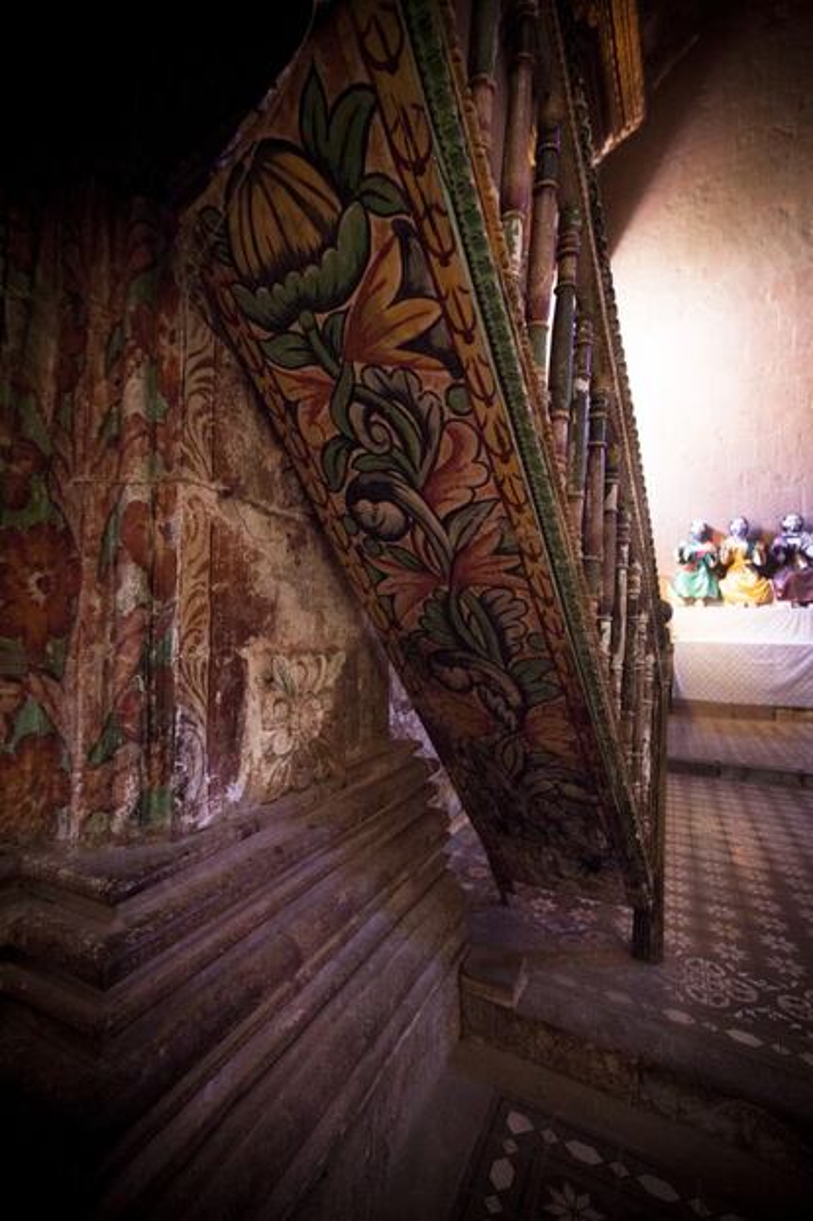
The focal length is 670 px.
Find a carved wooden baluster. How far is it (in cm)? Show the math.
Location: (564, 330)
Endpoints: (562, 472), (570, 207)
Span in pixels = √((570 − 562)² + (472 − 207)²) = 265 px
Actual span ≈ 65.0 cm
Depth = focal length × actual span / span in pixels = 670 × 65.0 / 265 = 164.3 cm
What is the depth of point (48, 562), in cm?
135.2
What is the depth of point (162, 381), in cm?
140.1
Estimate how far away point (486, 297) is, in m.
1.21
